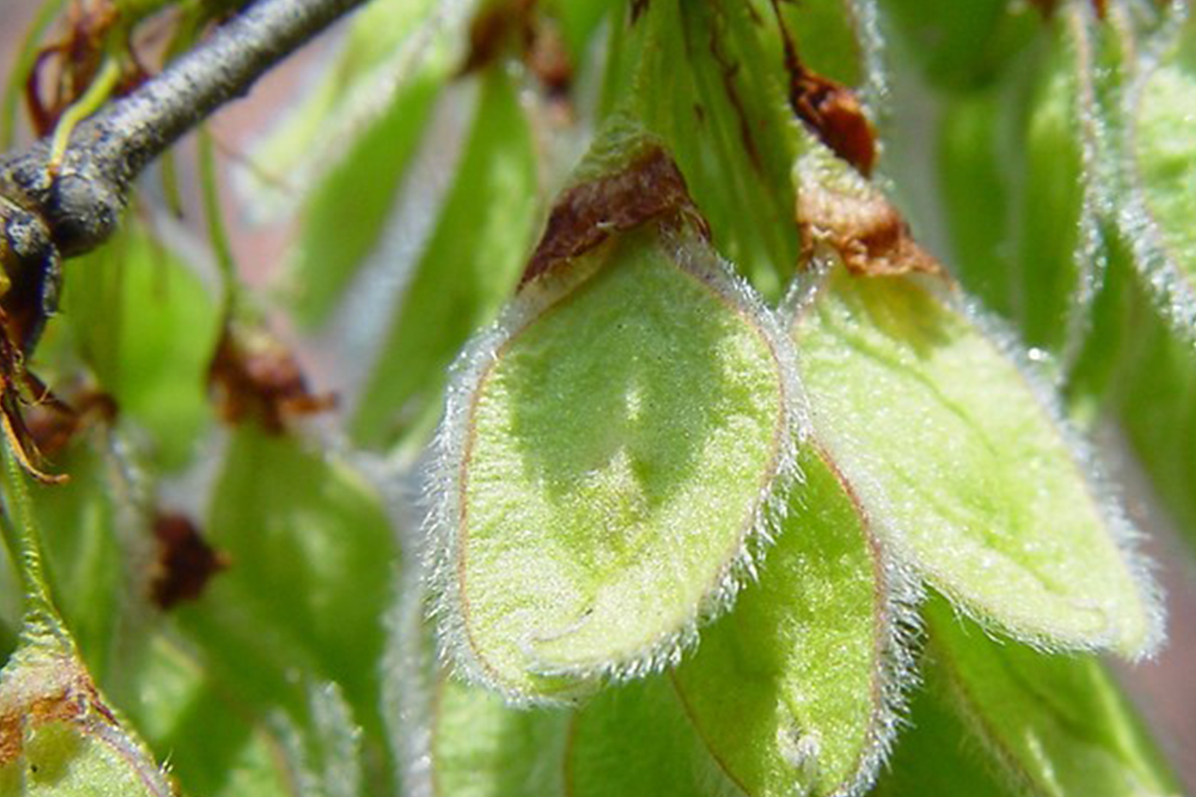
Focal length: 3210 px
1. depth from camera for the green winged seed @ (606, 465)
About 3 inches.
